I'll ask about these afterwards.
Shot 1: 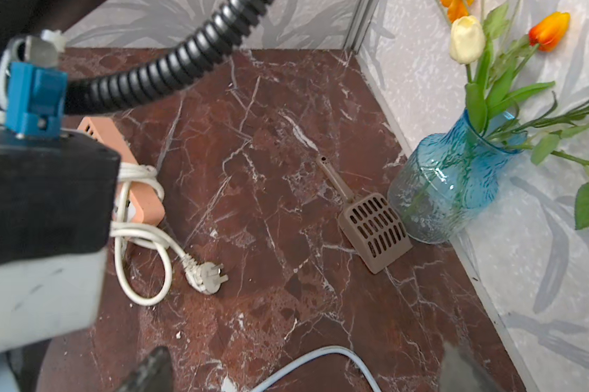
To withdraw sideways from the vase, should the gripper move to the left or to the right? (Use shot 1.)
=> Left
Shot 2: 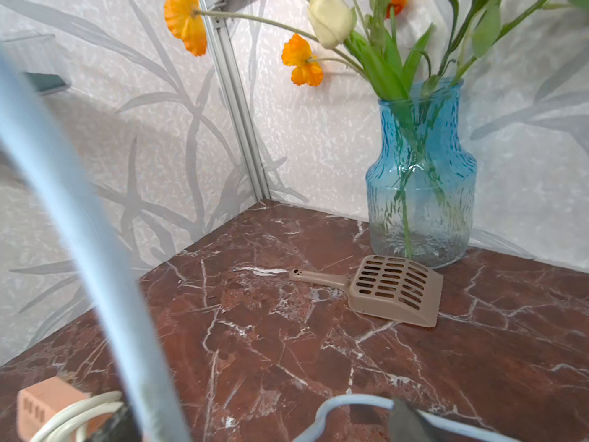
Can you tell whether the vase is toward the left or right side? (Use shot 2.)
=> Right
